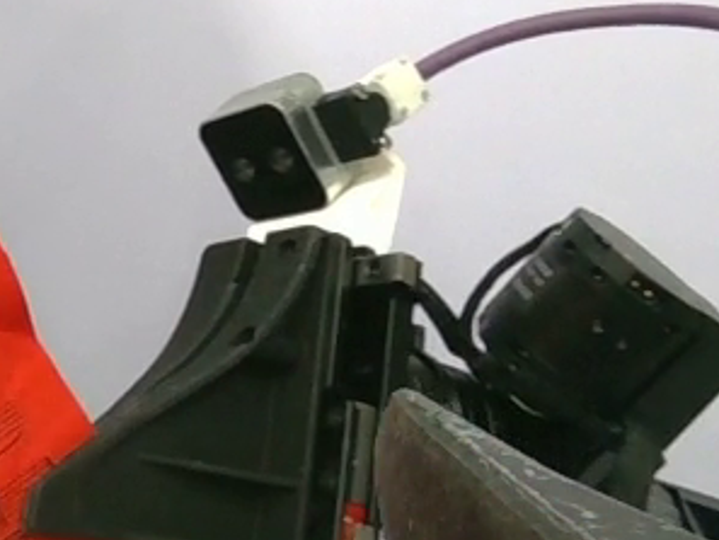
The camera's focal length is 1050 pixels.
Judge whether point (616,265) lies more than 20 cm away from the camera. (Y/N)

Y

What depth does the camera see point (601,359) at?

It's 36.2 cm away.

Point (238,8) is it farther from camera than point (134,398)? (Y/N)

Y

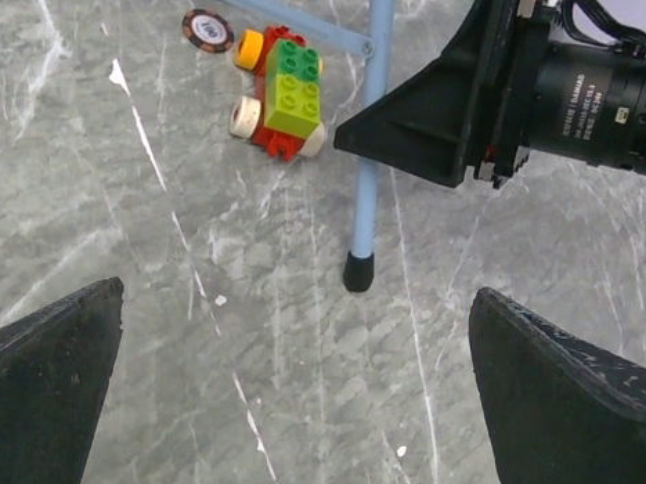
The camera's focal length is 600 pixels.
Judge whether point (435,14) lies more than 27 cm away from the camera. (Y/N)

Y

What depth does the camera see point (302,8) at?

It's 50.6 cm away.

Point (349,44) is it farther from camera than point (324,125)? (Y/N)

N

